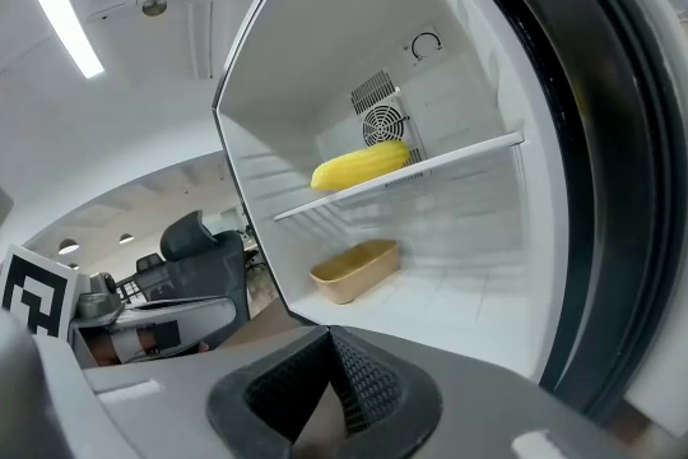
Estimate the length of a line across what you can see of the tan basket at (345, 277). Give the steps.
True size: about 15.5 cm
Opposite edges: (320, 289), (398, 251)
Size in pixels = sqrt((398 - 320)^2 + (289 - 251)^2) = 87 px
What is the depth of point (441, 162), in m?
0.131
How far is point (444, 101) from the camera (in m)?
0.237
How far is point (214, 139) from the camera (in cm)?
227.7
